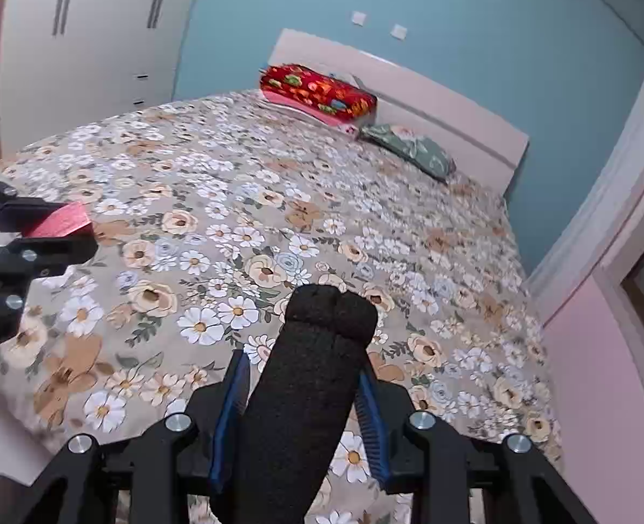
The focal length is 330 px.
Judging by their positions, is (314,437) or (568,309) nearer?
(314,437)

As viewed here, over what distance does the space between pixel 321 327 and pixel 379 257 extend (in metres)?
0.803

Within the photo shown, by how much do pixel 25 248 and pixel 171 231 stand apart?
1.979 feet

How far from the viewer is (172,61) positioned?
7.199ft

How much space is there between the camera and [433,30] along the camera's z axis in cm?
163.3

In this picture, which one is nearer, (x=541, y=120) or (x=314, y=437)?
(x=314, y=437)

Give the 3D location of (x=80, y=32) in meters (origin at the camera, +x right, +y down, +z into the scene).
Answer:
(-1.427, -1.446, 1.252)

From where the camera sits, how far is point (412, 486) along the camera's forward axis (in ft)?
0.196

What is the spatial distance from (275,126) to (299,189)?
644 mm

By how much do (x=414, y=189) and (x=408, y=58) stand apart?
41.55 inches

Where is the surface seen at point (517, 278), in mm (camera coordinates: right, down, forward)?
(740, 54, 1100)

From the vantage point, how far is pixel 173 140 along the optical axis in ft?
3.530

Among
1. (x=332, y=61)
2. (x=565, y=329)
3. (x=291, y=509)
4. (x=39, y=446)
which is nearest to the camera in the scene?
(x=291, y=509)

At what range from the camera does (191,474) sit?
56 mm

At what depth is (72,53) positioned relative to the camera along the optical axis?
129.6 centimetres

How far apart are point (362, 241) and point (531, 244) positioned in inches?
68.28

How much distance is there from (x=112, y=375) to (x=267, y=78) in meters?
1.752

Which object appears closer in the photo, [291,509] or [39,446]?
[291,509]

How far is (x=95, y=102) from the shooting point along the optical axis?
5.612 ft

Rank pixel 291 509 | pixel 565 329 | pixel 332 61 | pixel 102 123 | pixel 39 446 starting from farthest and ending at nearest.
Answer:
pixel 332 61 → pixel 565 329 → pixel 102 123 → pixel 39 446 → pixel 291 509

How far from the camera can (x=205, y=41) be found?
6.930ft

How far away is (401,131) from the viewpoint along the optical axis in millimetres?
1736

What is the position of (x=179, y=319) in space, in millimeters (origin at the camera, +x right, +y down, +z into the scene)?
(-234, 94, 507)
